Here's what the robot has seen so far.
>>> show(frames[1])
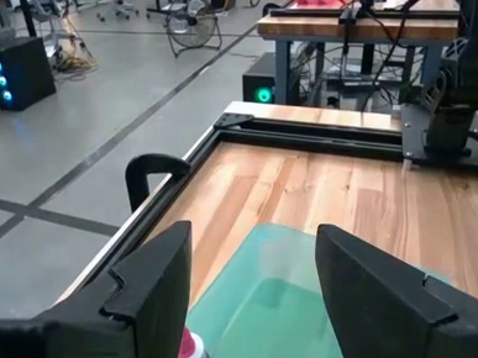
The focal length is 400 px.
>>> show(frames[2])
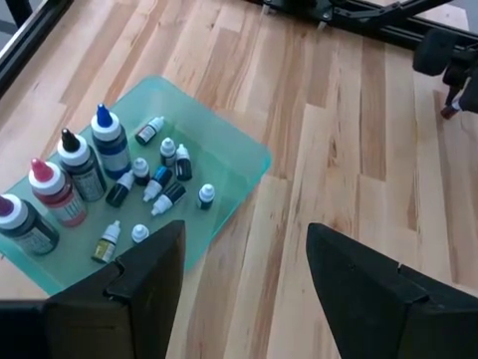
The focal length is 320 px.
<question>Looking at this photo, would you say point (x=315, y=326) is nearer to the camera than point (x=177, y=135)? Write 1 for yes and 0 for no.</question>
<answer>1</answer>
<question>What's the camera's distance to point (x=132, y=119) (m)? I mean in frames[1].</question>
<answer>2.97 metres</answer>
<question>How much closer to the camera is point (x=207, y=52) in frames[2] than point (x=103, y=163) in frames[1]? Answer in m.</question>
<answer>1.90 metres</answer>
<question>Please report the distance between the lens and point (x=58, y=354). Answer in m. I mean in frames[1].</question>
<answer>0.03 metres</answer>
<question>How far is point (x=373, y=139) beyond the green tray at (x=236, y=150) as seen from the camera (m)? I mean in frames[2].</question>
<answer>0.09 metres</answer>
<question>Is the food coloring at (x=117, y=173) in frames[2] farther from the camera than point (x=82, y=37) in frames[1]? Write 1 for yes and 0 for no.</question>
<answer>0</answer>
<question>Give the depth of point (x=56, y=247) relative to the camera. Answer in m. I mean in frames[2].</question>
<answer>0.34 metres</answer>
